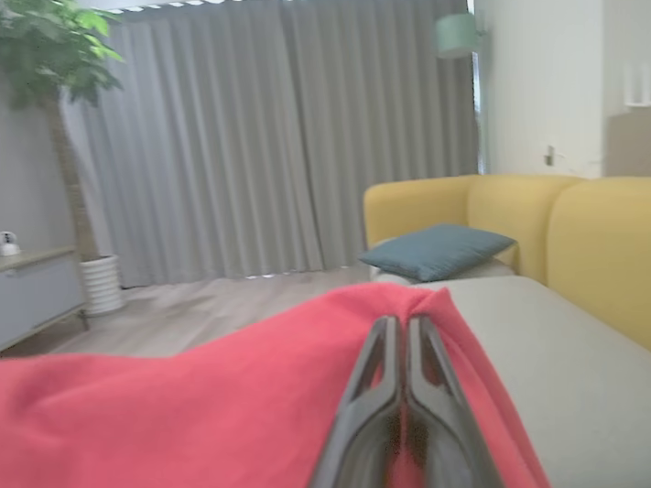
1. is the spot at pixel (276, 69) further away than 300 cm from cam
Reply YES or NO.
YES.
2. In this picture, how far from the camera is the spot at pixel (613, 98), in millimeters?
~1604 mm.
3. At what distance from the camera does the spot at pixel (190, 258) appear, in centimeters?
~390.8 cm.
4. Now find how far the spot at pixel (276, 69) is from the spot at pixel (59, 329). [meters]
~2.332 m.
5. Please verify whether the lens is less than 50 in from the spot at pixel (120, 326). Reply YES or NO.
NO.
